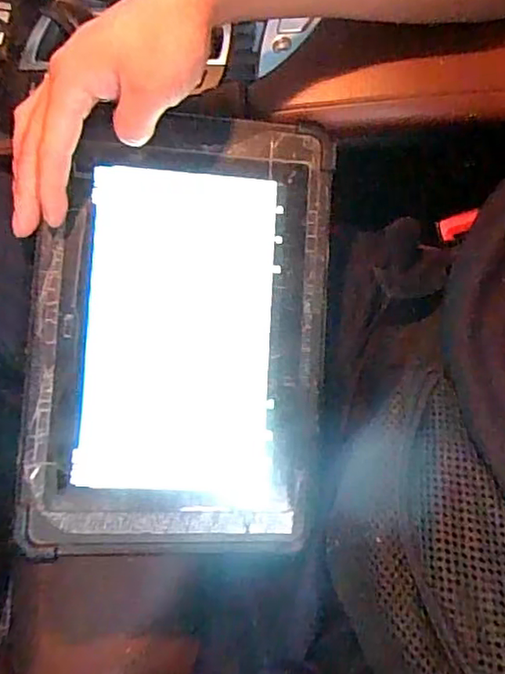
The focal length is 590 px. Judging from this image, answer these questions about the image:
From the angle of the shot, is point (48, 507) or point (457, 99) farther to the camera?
point (457, 99)

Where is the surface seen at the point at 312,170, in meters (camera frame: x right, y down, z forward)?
(0.045, -0.123, 0.426)

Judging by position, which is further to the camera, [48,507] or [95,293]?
[95,293]

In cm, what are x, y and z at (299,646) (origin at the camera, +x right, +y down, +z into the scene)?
(3.2, 20.3, 40.2)

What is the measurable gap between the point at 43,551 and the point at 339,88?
1.298 ft

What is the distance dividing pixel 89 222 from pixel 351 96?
223mm

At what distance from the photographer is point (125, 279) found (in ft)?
1.472

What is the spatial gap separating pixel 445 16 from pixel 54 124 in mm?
290

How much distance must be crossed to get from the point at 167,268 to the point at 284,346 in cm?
10.5

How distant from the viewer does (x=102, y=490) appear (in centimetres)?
40.7

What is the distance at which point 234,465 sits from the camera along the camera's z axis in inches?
16.69

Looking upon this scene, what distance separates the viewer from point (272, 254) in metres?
0.427

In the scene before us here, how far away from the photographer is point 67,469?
406 millimetres

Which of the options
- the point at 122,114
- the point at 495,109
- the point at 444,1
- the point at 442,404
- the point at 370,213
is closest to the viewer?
the point at 442,404

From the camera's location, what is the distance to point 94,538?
0.409m

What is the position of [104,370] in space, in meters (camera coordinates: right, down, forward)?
(-0.109, 0.024, 0.442)

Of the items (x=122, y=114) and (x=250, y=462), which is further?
(x=250, y=462)

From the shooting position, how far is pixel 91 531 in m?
0.406

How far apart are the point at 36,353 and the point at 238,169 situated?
190mm

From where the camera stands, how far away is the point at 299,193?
0.426m

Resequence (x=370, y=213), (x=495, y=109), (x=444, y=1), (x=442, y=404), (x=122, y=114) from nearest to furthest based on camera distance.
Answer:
(x=442, y=404) → (x=122, y=114) → (x=444, y=1) → (x=495, y=109) → (x=370, y=213)

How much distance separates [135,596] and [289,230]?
33.3cm

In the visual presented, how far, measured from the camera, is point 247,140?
1.384ft
